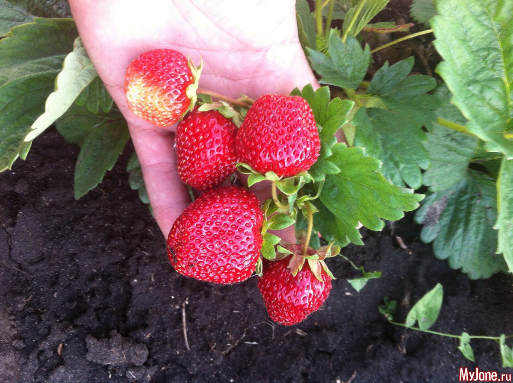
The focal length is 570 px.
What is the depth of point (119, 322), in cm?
27.2
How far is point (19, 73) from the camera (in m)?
0.243
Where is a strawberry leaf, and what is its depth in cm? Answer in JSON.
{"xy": [397, 122], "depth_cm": 23.8}
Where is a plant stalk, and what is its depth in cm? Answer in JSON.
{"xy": [402, 39], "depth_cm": 27.0}
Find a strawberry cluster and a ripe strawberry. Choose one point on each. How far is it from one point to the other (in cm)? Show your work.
Strawberry cluster: at (235, 209), depth: about 21.1 cm
Ripe strawberry: at (217, 236), depth: about 20.9 cm
Gap in the image plane: about 1.2 cm
Depth gap = 21.1 - 20.9 = 0.2 cm
Distance = sqrt(gap in the image plane^2 + depth gap^2) = sqrt(1.2^2 + 0.2^2) = 1.2 cm
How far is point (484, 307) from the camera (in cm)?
30.0
